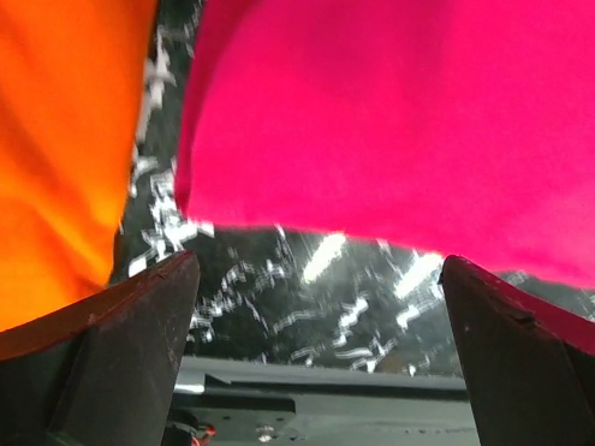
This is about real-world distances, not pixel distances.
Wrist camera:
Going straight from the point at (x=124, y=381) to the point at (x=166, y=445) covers 23.8 cm.
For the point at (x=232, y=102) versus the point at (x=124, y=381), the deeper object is the point at (x=232, y=102).
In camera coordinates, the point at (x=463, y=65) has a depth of 13.7 cm.
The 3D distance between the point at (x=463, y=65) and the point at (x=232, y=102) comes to 7.1 cm.
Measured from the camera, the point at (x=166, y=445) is 30.6 cm away.
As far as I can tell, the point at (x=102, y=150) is 14.0 cm from the camera.
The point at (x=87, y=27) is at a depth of 10.9 cm.
